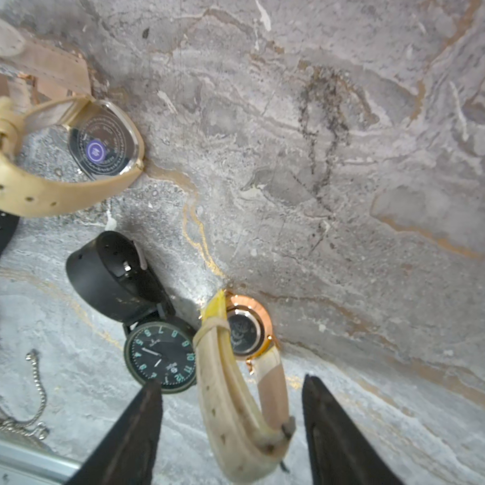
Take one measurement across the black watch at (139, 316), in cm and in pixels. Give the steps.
True size ~ 8.5 cm
Opposite edges: (90, 242), (187, 387)
Apparent size = sqrt((187 - 90)**2 + (387 - 242)**2) = 174 px
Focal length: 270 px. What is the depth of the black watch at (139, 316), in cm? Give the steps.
Depth = focal length * true size / apparent size = 270 * 8.5 / 174 = 13.2 cm
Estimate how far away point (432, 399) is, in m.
0.129
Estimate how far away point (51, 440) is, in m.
0.176
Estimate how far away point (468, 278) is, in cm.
11.9
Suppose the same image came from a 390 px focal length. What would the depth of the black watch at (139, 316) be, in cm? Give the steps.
Depth = focal length * true size / apparent size = 390 * 8.5 / 174 = 19.1 cm
